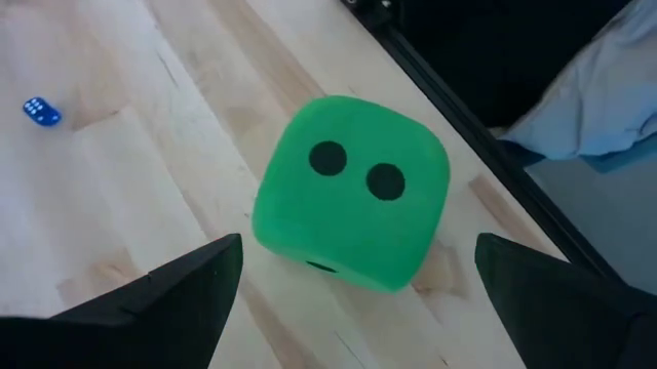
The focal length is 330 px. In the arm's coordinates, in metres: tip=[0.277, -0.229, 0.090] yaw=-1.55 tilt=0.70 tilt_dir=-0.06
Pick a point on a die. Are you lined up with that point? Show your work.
Die: at (44, 114)
Spot straight below the gripper: (337, 275)
Gap right in the image ≈ -0.197 m
Gap up in the image ≈ 0.103 m
Image right, in the arm's axes = (cos(yaw), sin(yaw)) = (cos(-1.55), sin(-1.55)) = (0.021, -1.000)
Image up, in the arm's axes = (-sin(yaw), cos(yaw)) = (1.000, 0.021)
Move = gap right × image right + gap up × image up = -0.197 × (0.021, -1.000) + 0.103 × (1.000, 0.021) = (0.099, 0.199) m
New position = tip + move = (0.277, -0.229) + (0.099, 0.199) = (0.376, -0.030) m
Distance to move = √(0.099² + 0.199²) = 0.222 m
Lined up (within 0.02 m)? 0.222 ≥ 0.02, so no
